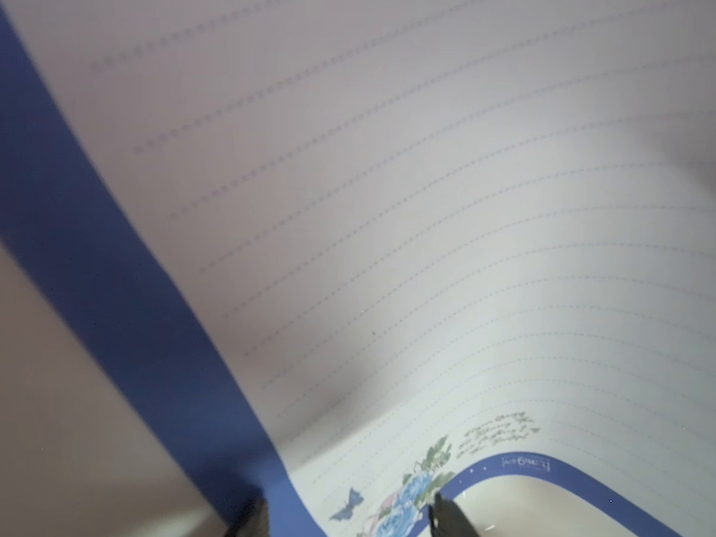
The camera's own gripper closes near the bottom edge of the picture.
The in-plane displacement between the gripper axis and the close stationery paper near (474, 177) amounts to 25mm to the right and 72mm up.
In the gripper's forward direction, the gap from the tips to the close stationery paper measures 19mm.
